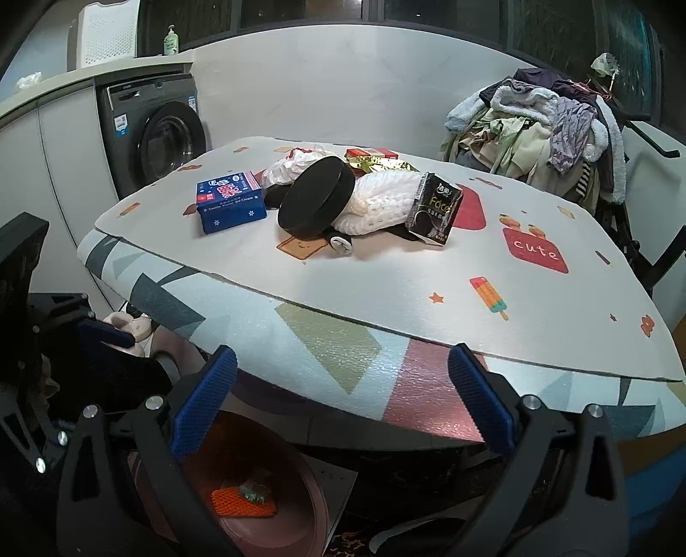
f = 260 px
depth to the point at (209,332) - 18.8 centimeters.
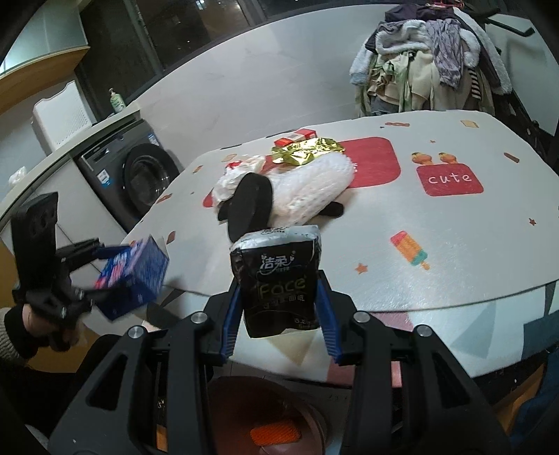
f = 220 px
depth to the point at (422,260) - 16.9 centimeters.
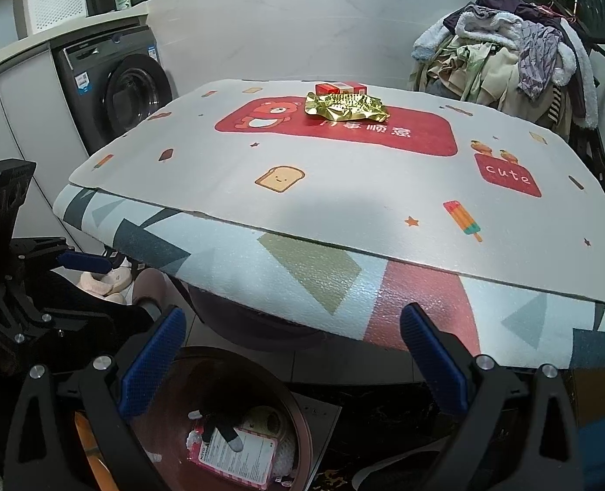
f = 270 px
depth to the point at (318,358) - 63.4 centimeters.
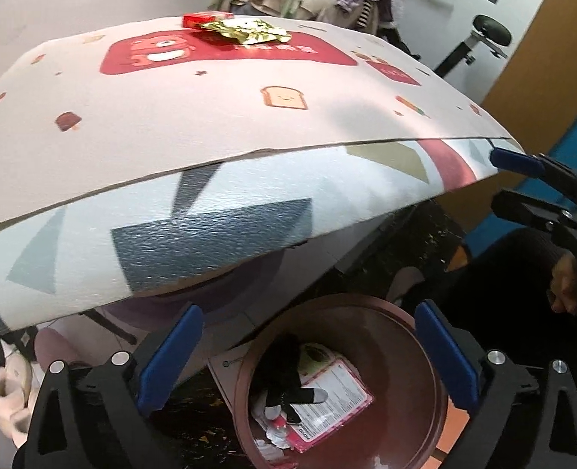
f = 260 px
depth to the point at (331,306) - 30.1 centimeters.
